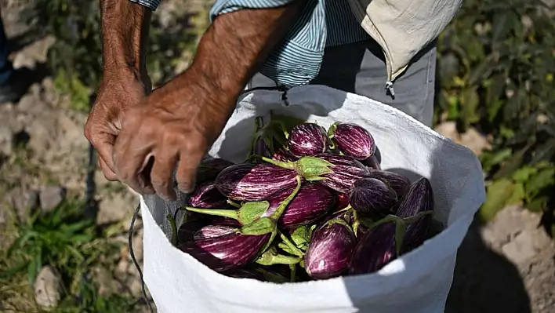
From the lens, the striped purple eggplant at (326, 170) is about 1.05 m away.
